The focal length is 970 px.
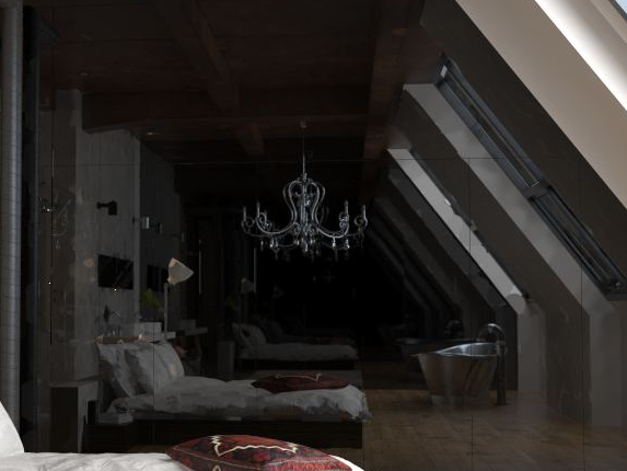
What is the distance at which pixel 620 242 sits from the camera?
6066 millimetres

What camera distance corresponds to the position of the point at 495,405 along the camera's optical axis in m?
6.02

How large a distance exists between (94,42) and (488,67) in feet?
8.26

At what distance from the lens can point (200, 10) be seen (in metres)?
6.26

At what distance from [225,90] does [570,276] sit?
2434mm

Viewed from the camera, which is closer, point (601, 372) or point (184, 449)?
point (184, 449)

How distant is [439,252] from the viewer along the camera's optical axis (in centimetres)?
610

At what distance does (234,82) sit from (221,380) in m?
1.90

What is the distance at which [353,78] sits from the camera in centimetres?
620

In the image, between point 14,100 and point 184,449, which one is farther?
point 14,100

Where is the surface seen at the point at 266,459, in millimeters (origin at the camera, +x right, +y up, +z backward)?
(-181, -859, -3696)

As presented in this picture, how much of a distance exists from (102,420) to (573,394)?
9.62ft

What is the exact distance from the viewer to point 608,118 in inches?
209

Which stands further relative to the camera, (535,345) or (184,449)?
(535,345)

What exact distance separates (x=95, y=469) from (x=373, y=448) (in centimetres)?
245

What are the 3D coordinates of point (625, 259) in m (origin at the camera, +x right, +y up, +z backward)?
(1.88, -0.15, -6.06)

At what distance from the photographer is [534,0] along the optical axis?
5.09m

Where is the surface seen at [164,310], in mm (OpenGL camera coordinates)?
(-950, -478, -6127)

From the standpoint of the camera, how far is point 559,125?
6.10 m

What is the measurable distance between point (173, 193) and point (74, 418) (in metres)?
1.58

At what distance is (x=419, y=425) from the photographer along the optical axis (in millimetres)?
6021
